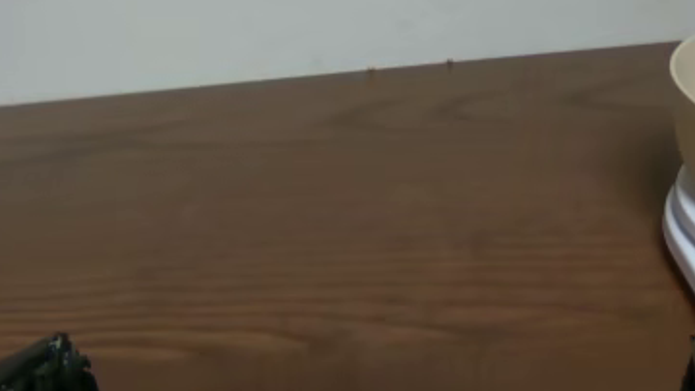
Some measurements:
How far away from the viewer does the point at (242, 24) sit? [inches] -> 23.0 in
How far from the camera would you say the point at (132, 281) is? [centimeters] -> 38.7 cm
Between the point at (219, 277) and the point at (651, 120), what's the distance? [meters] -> 0.334 m
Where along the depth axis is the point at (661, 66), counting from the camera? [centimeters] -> 53.4 cm
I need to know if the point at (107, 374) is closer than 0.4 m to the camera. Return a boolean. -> True
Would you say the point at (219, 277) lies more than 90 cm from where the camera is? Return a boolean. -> False
